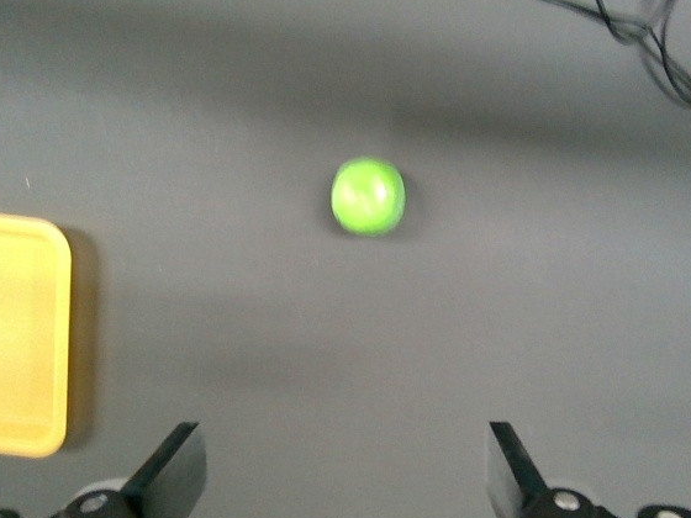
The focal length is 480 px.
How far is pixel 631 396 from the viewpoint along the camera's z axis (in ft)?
1.672

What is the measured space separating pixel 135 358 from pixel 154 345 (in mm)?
28

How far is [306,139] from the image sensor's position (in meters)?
0.506

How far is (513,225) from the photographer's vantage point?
1.639ft

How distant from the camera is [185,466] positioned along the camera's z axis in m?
0.136

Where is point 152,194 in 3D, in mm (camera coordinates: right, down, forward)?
(-208, -69, 525)

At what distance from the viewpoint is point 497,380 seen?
1.702 feet

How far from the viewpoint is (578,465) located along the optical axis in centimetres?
52.3

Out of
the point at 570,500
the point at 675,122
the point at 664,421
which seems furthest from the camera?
the point at 664,421

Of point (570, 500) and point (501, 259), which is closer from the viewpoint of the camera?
point (570, 500)

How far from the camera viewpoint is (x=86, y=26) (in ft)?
1.678

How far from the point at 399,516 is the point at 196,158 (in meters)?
0.464

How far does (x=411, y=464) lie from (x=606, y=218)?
346 millimetres

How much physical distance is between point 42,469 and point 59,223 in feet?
0.963

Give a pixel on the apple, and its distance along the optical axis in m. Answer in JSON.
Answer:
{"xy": [368, 197], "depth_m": 0.436}

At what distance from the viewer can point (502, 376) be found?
1.699ft

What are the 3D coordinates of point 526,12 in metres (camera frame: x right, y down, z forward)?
(0.183, -0.249, 0.477)
